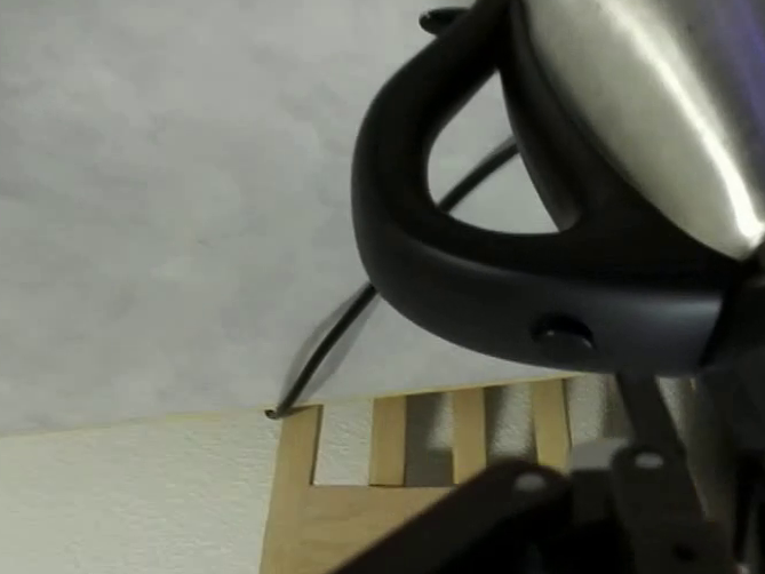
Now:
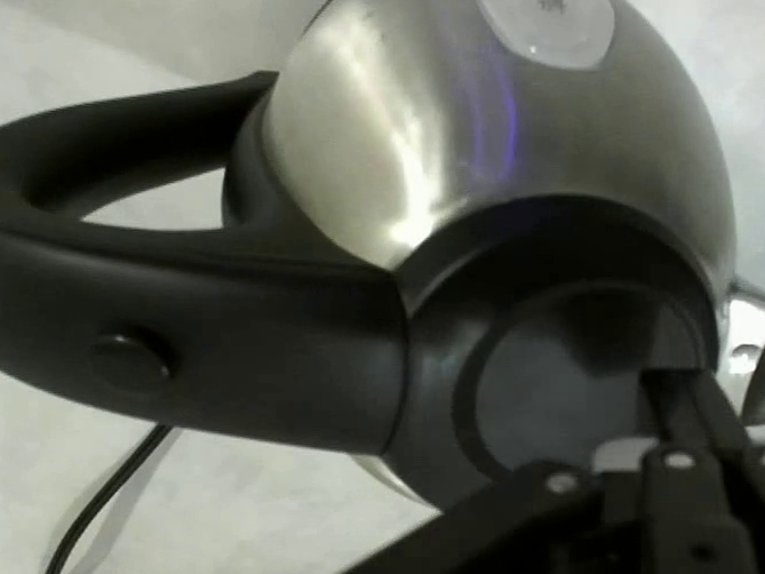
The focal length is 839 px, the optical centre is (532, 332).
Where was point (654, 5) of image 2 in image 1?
out of view
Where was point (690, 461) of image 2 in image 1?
on the gripper
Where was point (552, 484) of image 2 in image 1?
on the gripper
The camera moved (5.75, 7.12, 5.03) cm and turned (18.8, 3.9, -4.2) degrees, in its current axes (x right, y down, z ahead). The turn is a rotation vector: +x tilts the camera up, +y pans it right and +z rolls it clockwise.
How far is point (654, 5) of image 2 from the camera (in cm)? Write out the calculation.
Match in image 1: out of view, so can't triangulate
Depth ≈ 36.1 cm
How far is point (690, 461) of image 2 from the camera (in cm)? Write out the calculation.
Match in image 1: it moves with the camera, so can't triangulate
Depth ≈ 12.7 cm
